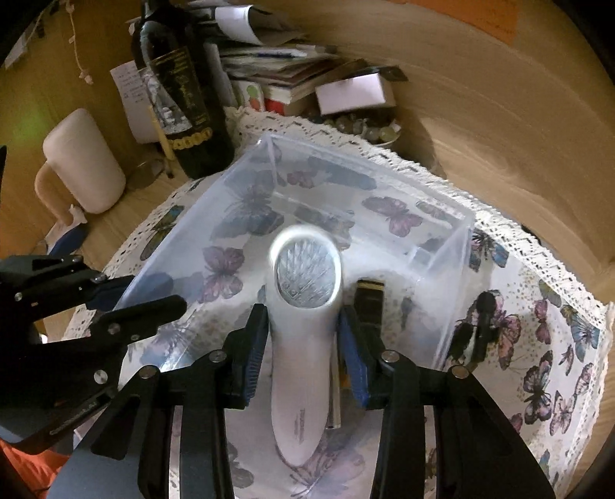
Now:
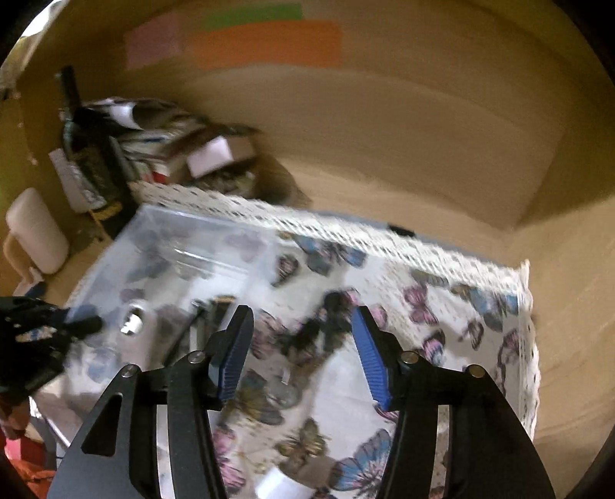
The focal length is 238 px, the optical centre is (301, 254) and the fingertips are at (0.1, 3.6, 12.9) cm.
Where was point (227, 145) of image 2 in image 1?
[379, 81]
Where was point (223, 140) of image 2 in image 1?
[374, 75]
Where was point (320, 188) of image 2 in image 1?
[461, 165]
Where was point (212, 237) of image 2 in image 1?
[346, 194]
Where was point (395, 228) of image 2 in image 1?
[529, 231]
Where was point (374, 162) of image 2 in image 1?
[520, 151]
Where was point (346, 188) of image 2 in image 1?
[487, 173]
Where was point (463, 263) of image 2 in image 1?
[574, 285]
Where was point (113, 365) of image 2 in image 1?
[181, 352]
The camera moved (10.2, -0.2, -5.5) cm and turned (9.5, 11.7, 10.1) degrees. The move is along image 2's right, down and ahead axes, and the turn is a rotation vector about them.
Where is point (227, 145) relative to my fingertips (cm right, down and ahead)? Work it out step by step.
Same point in image 1: (379, 81)
Lens distortion: too large to triangulate
Depth ≈ 26.6 cm
Right of the camera ≈ -9.3 cm
Down from the camera ≈ -13.8 cm
Offset = (right, down, depth) - fingertips = (-9.3, -13.8, 26.6) - (0.1, 3.6, 12.9) = (-9.4, -17.4, 13.7) cm
Would closing now pinch that exact spot? no
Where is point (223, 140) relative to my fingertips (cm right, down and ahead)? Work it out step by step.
Same point in image 1: (374, 75)
Lens distortion: too large to triangulate
Depth ≈ 26.1 cm
Right of the camera ≈ -9.7 cm
Down from the camera ≈ -14.3 cm
Offset = (right, down, depth) - fingertips = (-9.7, -14.3, 26.1) - (0.1, 3.6, 12.9) = (-9.8, -17.9, 13.2) cm
Would closing now pinch that exact spot? no
